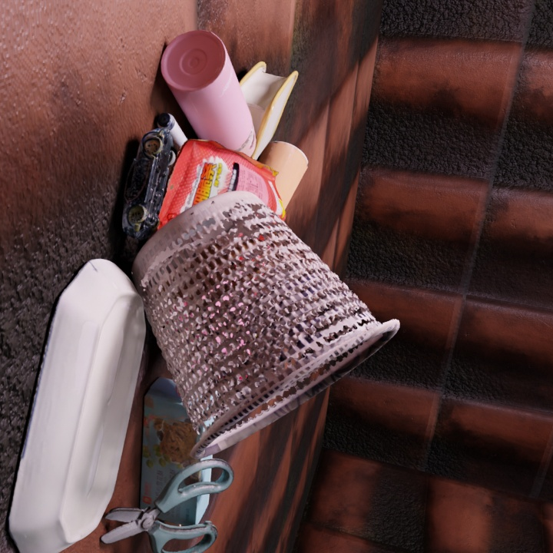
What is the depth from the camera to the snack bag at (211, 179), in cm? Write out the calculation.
Edge pixels: (159, 210), (285, 210)
Real size across the view ≈ 13.9 cm
Apparent size = 285 - 159 = 126 px
Focal length ≈ 700 px
Distance = focal length * real size / apparent size = 700 * 13.9 / 126 = 77.2 cm
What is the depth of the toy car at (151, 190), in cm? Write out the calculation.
Edge pixels: (161, 128), (132, 238)
Real size across the view ≈ 10.4 cm
Apparent size = sqrt((161 - 132)^2 + (238 - 128)^2) = 114 px
Distance = focal length * real size / apparent size = 700 * 10.4 / 114 = 63.9 cm
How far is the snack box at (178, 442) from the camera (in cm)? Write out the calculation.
Edge pixels: (172, 380), (166, 522)
Real size across the view ≈ 16.8 cm
Apparent size = sqrt((172 - 166)^2 + (522 - 380)^2) = 142 px
Distance = focal length * real size / apparent size = 700 * 16.8 / 142 = 82.8 cm
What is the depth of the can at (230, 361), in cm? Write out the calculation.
Edge pixels: (227, 331), (227, 392)
Real size across the view ≈ 9.1 cm
Apparent size = 392 - 331 = 61 px
Distance = focal length * real size / apparent size = 700 * 9.1 / 61 = 104.4 cm
